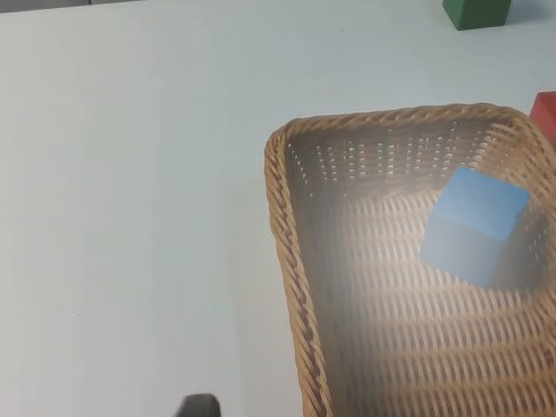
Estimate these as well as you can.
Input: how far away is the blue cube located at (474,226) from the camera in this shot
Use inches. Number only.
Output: 17.5
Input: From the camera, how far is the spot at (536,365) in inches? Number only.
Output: 17.2
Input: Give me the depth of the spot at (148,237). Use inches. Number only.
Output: 20.5
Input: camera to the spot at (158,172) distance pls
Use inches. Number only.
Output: 22.5
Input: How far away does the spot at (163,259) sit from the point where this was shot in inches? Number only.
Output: 20.0
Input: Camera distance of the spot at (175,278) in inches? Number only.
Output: 19.5
